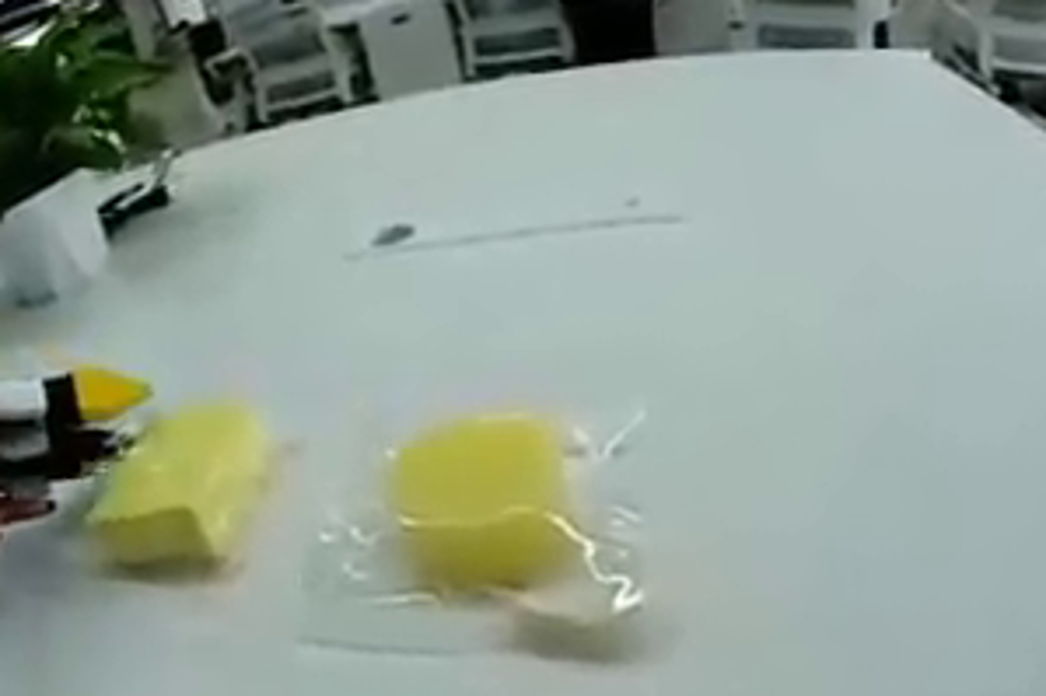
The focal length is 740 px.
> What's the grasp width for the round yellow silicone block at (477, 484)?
About 3 inches
